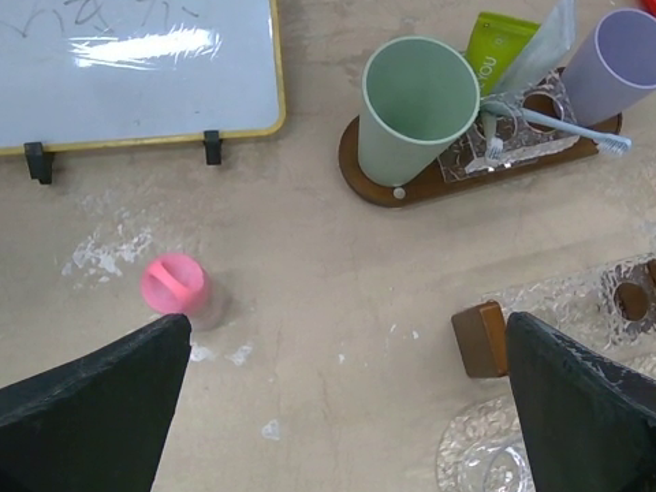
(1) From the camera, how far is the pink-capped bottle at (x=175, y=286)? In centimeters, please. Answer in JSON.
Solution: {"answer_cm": 35}
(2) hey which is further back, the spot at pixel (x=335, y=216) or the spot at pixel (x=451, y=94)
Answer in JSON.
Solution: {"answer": "spot at pixel (x=335, y=216)"}
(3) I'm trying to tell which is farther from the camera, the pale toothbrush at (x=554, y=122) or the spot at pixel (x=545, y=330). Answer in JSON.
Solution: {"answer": "pale toothbrush at (x=554, y=122)"}
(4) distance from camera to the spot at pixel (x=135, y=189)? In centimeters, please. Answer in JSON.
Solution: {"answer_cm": 50}
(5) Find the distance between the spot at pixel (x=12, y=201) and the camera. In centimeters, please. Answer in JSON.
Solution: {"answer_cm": 49}
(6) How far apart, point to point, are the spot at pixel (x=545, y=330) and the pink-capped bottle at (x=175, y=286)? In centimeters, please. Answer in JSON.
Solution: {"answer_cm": 28}
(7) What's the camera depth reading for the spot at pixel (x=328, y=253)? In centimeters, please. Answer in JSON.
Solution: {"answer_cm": 50}
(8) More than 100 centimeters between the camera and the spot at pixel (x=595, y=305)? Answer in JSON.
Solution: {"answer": false}
